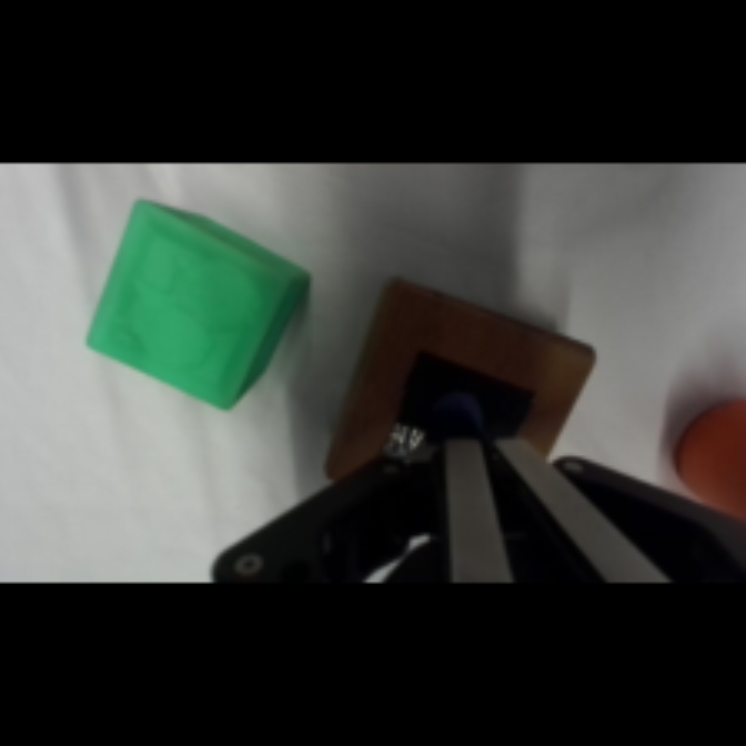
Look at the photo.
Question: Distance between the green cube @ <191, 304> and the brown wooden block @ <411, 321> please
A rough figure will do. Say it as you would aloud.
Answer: Seventy-nine millimetres

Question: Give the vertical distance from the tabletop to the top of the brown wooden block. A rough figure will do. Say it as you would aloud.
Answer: Thirty-nine millimetres

